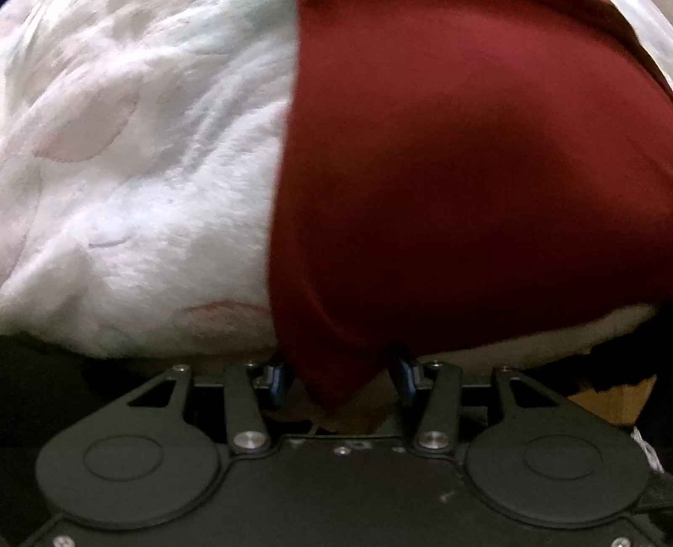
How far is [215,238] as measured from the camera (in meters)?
0.142

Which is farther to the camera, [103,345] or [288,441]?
[103,345]

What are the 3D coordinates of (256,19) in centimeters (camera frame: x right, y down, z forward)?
(-6.3, -18.1, 16.0)

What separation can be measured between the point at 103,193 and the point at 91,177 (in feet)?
0.066

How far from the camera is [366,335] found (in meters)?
0.142

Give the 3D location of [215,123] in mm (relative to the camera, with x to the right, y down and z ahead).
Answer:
(-74, -87, 153)

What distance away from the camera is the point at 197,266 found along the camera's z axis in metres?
0.142

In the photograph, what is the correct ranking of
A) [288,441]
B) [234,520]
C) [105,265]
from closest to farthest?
[234,520]
[288,441]
[105,265]

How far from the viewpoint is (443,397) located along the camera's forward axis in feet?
0.256

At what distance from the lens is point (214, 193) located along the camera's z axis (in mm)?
145

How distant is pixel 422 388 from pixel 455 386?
15 millimetres

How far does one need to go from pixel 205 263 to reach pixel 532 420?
14.6 cm

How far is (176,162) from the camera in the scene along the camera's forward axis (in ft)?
0.508

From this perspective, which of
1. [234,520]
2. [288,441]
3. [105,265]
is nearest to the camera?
[234,520]

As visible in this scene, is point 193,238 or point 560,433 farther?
point 193,238

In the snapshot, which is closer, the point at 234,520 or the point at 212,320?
the point at 234,520

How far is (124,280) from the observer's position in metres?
0.137

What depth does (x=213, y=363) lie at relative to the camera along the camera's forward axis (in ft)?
0.532

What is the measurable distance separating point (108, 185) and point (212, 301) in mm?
111

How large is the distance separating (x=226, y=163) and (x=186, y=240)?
4.5 cm

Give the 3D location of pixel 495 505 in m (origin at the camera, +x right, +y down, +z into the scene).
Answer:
(0.027, 0.041, 0.039)

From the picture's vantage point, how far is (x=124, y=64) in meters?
0.145

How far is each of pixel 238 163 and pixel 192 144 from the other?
0.039m
